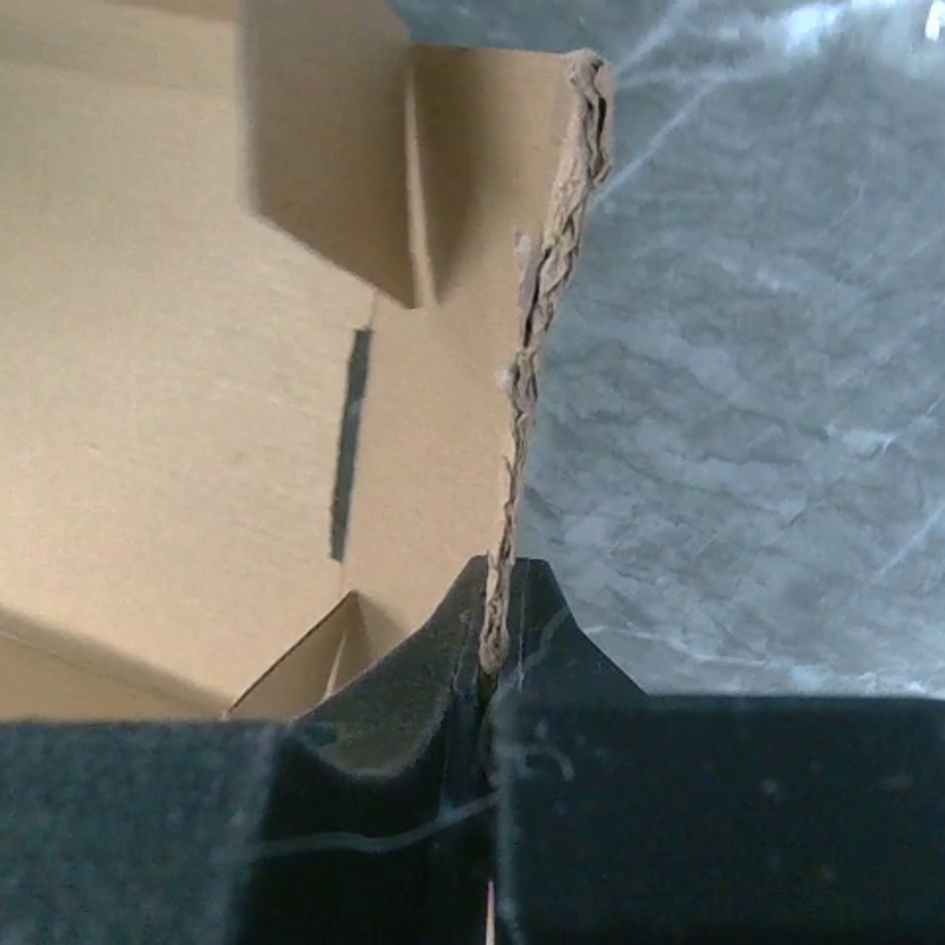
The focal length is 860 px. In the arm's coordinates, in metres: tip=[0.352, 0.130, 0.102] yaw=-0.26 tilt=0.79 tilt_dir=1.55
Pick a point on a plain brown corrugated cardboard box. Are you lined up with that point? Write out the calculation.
Plain brown corrugated cardboard box: pixel (34, 335)
Spot straight below the gripper: (604, 500)
Gap right in the image ~ -0.154 m
Gap up in the image ~ 0.047 m
Image right, in the arm's axes = (cos(yaw), sin(yaw)) = (cos(-0.26), sin(-0.26)) = (0.966, -0.257)
Image up, in the arm's axes = (-sin(yaw), cos(yaw)) = (0.257, 0.966)
Move = gap right * image right + gap up * image up = -0.154 * (0.966, -0.257) + 0.047 * (0.257, 0.966) = (-0.137, 0.085) m
New position = tip + move = (0.352, 0.130) + (-0.137, 0.085) = (0.215, 0.215) m
Distance to move = sqrt((-0.137)**2 + 0.085**2) = 0.161 m
Lined up (within 0.02 m)? 0.161 >= 0.02, so no
